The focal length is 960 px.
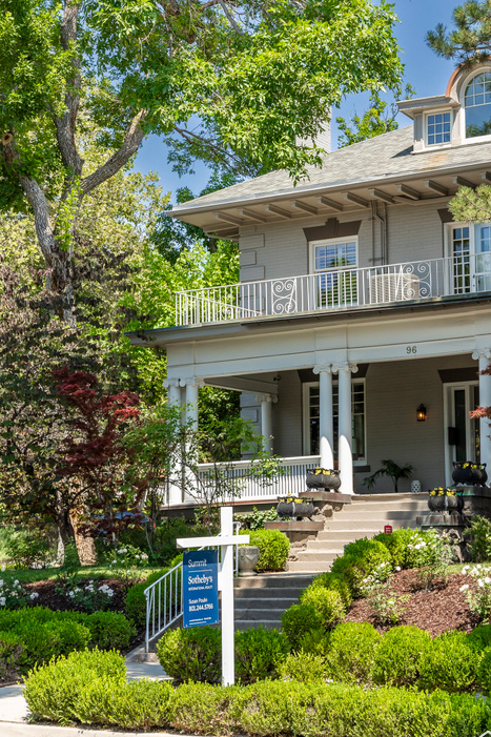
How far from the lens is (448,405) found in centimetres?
2147

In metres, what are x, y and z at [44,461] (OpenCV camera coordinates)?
(-3.94, 1.82, 18.92)

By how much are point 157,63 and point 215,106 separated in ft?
5.22

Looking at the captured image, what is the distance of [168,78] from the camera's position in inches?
690

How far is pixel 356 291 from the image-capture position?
2099cm

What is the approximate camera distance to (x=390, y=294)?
20470 mm

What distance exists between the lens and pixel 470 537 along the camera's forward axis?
1463 centimetres

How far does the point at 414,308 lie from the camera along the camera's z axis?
18859 millimetres

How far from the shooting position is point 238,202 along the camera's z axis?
22.1m

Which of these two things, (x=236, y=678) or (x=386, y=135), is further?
(x=386, y=135)

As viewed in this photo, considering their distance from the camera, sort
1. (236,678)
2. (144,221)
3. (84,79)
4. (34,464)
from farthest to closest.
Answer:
(144,221)
(84,79)
(34,464)
(236,678)

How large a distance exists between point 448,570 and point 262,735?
473cm

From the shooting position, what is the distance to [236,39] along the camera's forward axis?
1837 centimetres

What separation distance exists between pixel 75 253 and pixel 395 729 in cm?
2223

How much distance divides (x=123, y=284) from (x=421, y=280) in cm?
1028

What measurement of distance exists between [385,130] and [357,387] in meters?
16.0

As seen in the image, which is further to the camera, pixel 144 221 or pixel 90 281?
pixel 144 221

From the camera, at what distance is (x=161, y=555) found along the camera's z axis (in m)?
17.7

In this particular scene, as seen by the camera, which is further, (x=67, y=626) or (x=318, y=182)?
(x=318, y=182)

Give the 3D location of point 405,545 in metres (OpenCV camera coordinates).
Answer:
(2.18, 2.41, 13.15)

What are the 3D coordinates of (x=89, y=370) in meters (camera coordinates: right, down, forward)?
(-3.27, 0.04, 20.30)

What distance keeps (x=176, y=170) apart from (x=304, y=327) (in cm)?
1576

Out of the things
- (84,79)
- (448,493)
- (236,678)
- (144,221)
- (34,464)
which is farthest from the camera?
(144,221)
